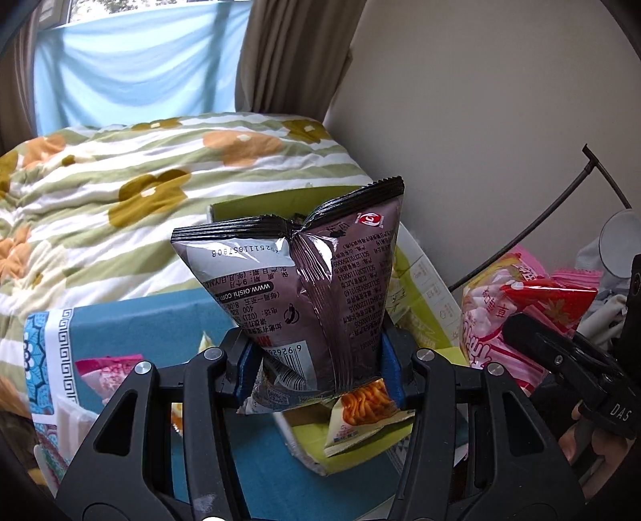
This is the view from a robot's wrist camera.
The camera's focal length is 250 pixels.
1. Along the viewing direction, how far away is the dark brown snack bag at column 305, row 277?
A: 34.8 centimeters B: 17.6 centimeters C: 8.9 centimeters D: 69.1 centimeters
C
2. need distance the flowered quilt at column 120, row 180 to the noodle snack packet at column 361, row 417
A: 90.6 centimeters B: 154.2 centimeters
A
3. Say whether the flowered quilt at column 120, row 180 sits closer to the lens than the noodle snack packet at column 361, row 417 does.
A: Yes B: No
B
